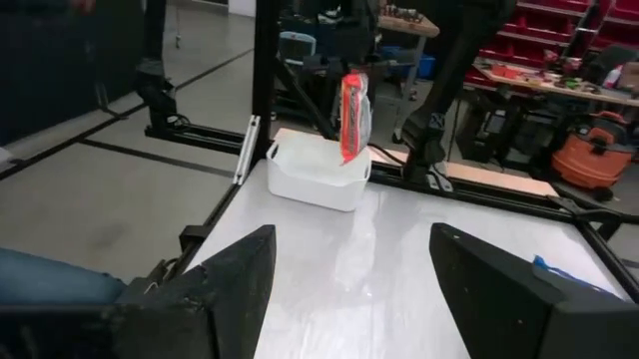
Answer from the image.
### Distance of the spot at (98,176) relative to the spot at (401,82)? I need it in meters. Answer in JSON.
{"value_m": 2.65}

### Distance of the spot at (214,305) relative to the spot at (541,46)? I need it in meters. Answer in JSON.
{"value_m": 4.58}

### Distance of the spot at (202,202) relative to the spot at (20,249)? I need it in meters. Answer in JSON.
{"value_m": 0.79}

